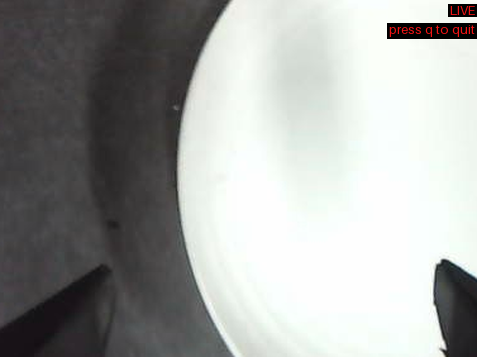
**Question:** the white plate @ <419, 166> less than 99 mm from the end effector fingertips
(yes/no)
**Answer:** no

